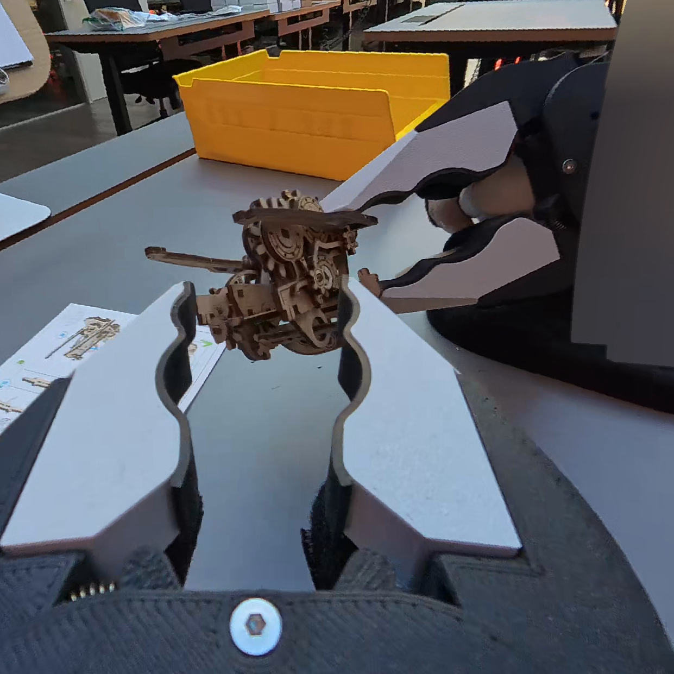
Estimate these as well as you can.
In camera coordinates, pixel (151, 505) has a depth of 6.5 cm.
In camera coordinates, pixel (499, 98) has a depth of 19.3 cm.
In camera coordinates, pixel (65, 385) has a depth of 8.3 cm.
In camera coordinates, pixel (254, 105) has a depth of 48.7 cm.
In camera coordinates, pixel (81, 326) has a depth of 29.8 cm.
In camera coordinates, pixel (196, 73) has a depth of 53.9 cm.
